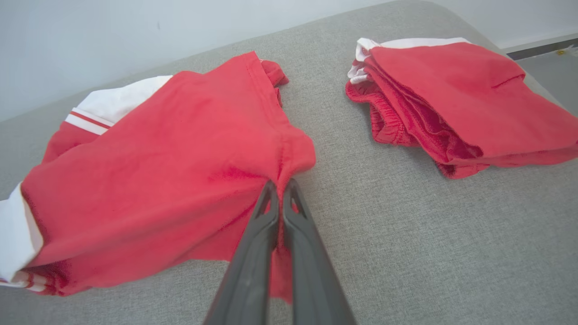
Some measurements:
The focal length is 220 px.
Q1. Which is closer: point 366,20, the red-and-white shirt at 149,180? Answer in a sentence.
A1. In the depth comparison of point 366,20 and the red-and-white shirt at 149,180, the closer one is the red-and-white shirt at 149,180.

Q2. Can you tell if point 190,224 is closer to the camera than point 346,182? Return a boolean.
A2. True

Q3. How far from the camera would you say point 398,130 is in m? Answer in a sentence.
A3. The camera sees point 398,130 at a depth of 0.180 metres.

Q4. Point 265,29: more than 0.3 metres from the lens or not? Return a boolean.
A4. True

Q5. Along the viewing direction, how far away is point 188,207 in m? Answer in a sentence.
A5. The range from the camera to point 188,207 is 0.151 metres.

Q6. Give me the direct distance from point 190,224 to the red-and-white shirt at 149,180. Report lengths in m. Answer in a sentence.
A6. The vector from point 190,224 to the red-and-white shirt at 149,180 has a length of 0.052 metres.

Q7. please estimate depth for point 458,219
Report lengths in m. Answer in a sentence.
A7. From where the picture was taken, point 458,219 is about 0.170 metres away.

